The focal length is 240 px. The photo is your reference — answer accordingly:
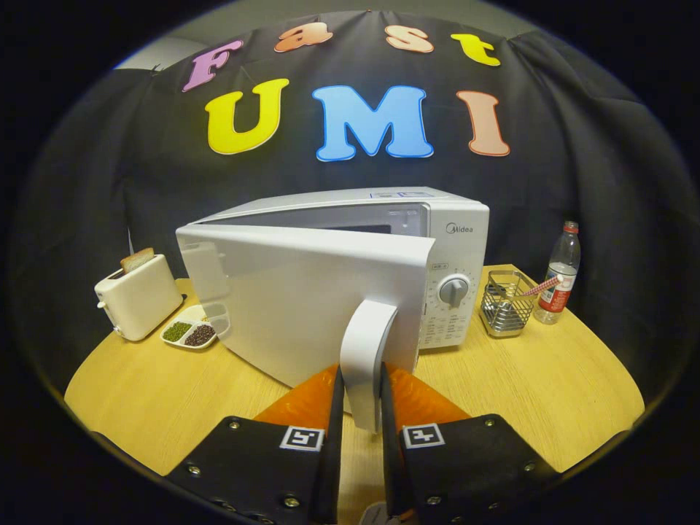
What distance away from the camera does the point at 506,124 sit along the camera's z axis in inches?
20.64

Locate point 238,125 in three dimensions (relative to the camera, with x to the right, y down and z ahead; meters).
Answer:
(-0.358, -0.504, 0.577)

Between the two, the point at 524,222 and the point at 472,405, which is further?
the point at 524,222

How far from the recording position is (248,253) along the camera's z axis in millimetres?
167

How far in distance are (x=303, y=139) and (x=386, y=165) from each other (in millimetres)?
258

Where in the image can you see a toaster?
(138,296)

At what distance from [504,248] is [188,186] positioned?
1.07 meters

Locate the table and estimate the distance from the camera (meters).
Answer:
(544,379), 0.201 meters

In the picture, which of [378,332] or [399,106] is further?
[399,106]

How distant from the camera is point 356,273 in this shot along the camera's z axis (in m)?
0.12

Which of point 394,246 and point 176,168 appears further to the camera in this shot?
point 176,168

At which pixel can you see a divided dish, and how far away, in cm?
(189, 334), 38.4 cm

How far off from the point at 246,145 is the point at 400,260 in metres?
0.74

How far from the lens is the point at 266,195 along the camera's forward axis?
26.26 inches

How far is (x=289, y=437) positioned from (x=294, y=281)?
0.11 meters

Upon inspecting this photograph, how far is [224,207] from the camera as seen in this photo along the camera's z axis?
67.1cm

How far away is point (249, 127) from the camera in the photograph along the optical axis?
584 millimetres

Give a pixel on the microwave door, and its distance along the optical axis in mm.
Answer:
(303, 299), 154 mm

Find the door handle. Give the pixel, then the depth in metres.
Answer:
(364, 357), 0.109 metres

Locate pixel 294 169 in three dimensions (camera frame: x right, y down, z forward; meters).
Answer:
(-0.163, -0.314, 0.642)

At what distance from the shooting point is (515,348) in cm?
27.8

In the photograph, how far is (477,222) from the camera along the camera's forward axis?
22.1 centimetres
